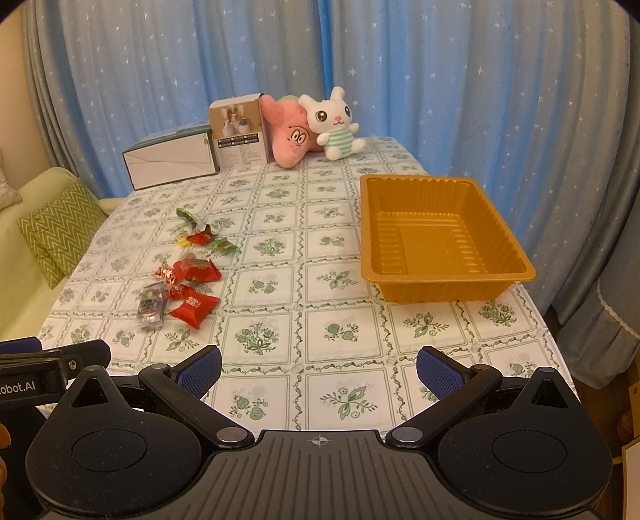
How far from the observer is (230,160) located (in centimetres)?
71.7

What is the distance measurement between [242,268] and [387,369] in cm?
24.8

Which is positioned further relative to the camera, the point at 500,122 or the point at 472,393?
the point at 500,122

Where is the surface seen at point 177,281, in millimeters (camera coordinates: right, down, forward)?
(-191, 4, 378)

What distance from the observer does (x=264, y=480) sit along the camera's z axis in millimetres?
43

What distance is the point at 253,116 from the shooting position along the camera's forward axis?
25.43 inches

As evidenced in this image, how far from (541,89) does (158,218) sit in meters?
1.020

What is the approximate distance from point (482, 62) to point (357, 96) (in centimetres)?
37.6

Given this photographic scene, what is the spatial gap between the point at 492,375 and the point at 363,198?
1.243 feet

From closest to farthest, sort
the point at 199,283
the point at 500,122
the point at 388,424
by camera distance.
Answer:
the point at 388,424
the point at 199,283
the point at 500,122

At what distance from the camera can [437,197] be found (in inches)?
18.17

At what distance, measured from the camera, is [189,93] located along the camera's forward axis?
2.444 ft

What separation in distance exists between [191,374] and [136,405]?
24 mm

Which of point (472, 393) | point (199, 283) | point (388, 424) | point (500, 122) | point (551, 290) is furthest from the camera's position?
point (551, 290)

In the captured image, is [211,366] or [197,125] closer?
[211,366]

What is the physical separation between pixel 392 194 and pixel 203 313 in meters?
0.342

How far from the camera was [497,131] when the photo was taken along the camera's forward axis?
0.678m

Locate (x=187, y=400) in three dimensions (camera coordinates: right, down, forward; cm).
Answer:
(-3.4, 3.2, 6.9)

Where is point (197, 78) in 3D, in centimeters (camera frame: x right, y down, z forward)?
(-37.1, -61.3, 71.8)

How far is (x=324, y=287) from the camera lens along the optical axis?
15.03 inches

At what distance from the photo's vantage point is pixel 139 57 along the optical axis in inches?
25.95

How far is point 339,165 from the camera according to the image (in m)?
0.663

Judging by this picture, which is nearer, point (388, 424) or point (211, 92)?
point (388, 424)
